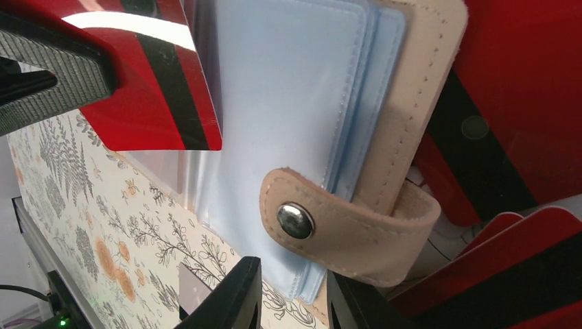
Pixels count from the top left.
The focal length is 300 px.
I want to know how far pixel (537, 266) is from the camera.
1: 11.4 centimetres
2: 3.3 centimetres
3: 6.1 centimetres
3
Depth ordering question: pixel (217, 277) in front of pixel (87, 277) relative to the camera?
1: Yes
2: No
1
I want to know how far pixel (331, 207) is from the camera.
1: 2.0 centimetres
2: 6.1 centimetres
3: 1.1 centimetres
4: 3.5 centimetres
2
